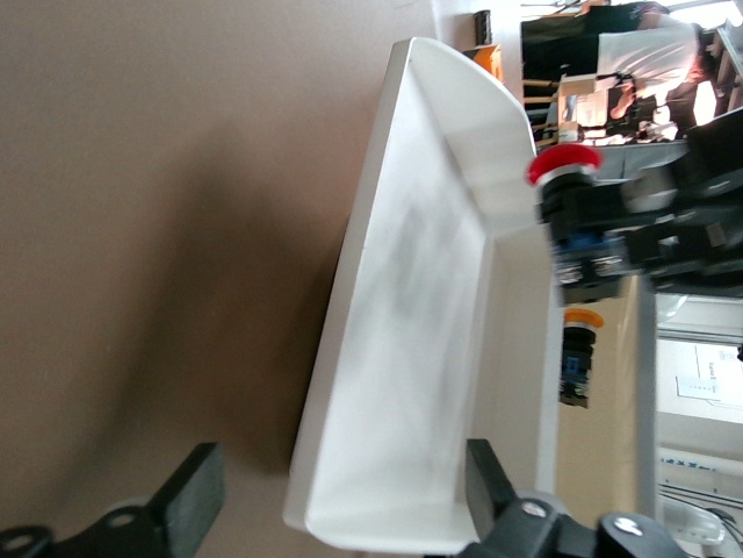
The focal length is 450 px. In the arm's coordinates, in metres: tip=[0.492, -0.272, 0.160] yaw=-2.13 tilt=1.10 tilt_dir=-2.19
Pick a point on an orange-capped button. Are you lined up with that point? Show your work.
Orange-capped button: pixel (577, 349)
Spot straight below the gripper: (76, 384)
Offset right in the picture ≈ 0.272 m
Offset up in the picture ≈ -0.027 m (measured parallel to the ground, though from here the point appears above the landing spot)
Picture right, in the arm's axes = (cos(yaw), sin(yaw)) = (cos(-2.13), sin(-2.13)) = (-0.531, -0.848)
Picture up, in the arm's axes = (-sin(yaw), cos(yaw)) = (0.848, -0.531)
Move = offset right × picture right + offset up × picture up = 0.272 × (-0.531, -0.848) + (-0.027) × (0.848, -0.531) = (-0.167, -0.216) m
Goal = tip + move = (0.492, -0.272) + (-0.167, -0.216) = (0.325, -0.488) m
Distance to move = √((-0.167)² + (-0.216)²) = 0.273 m
Lined up (within 0.02 m)? 0.273 ≥ 0.02, so no
